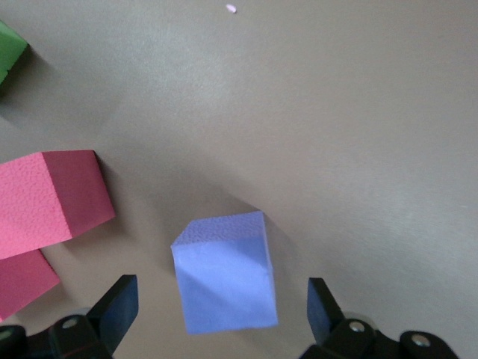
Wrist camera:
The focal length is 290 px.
Q: In order to align with the green cube at (13, 45), should the arm translate left or right?
A: left
Q: For alignment with the pink block at (54, 194), how should the TCP move sideways and vertically in the tool frame? Say it as you would aloud.
A: left eleven centimetres; up five centimetres
Q: Which way should you move, and how far in each direction, so you point directly at the blue block at (222, 265)? Say it as you would aloud.
A: left zero centimetres; up one centimetre
